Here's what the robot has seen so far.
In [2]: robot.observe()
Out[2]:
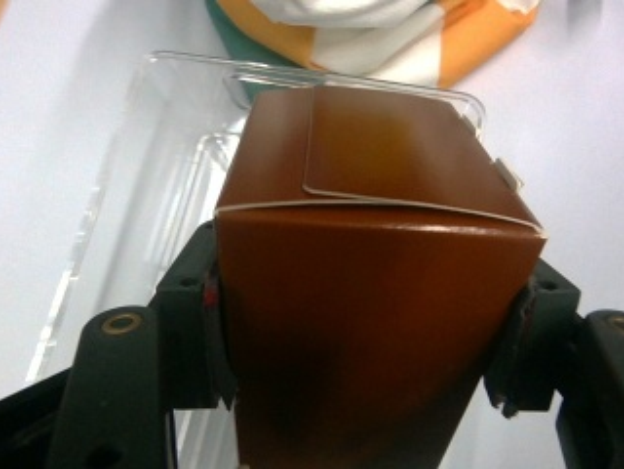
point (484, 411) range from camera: 22 centimeters
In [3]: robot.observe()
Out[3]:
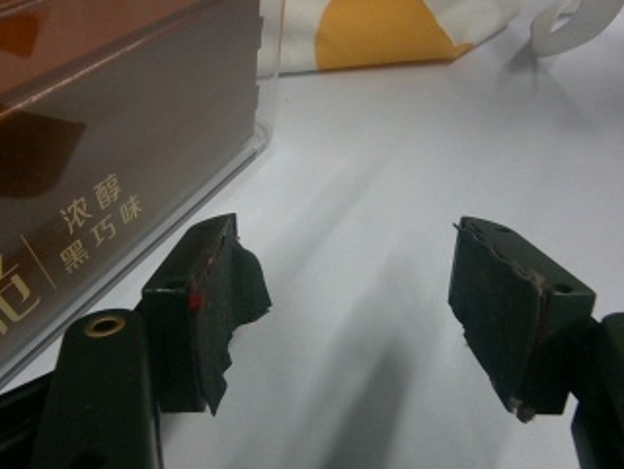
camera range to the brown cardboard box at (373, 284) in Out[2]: 7 centimeters
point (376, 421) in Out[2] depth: 9 centimeters
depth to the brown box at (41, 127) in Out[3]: 8 centimeters
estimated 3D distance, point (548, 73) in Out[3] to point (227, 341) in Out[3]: 24 centimeters
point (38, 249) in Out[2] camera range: 27 centimeters
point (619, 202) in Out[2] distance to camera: 24 centimeters
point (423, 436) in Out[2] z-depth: 9 centimeters
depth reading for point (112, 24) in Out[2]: 30 centimeters
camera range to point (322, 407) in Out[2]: 9 centimeters
